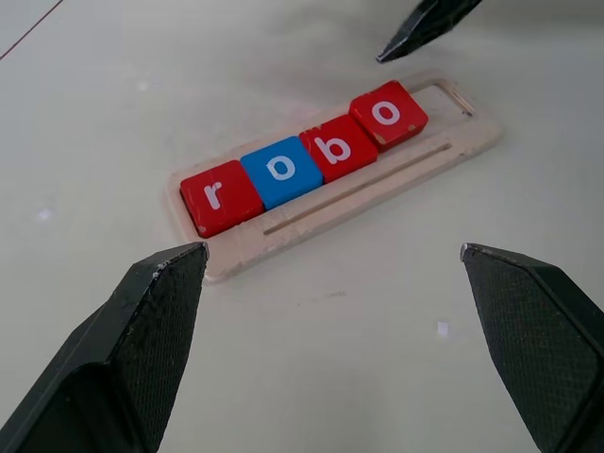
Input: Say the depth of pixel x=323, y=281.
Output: 158 millimeters
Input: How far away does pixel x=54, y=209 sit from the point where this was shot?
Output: 170 millimeters
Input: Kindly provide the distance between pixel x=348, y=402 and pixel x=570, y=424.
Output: 80 millimeters
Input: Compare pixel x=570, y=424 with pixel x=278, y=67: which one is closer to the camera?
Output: pixel x=570, y=424
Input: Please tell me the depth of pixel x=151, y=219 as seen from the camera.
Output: 167 millimeters
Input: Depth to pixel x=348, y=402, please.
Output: 131 millimeters
